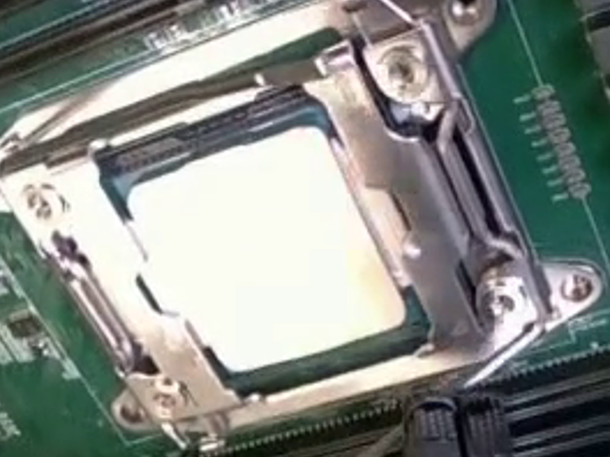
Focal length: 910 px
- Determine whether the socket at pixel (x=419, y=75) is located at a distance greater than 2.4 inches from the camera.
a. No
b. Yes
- b
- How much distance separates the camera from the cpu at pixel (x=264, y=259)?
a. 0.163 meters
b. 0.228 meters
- a
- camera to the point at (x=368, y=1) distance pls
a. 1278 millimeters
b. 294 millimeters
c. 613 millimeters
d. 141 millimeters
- d
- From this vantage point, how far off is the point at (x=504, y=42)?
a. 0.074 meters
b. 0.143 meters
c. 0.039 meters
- b
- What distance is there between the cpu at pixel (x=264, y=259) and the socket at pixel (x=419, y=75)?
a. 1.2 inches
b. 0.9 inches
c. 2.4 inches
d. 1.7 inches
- d
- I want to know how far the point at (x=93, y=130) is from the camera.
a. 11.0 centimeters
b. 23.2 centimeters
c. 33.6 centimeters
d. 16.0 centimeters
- d
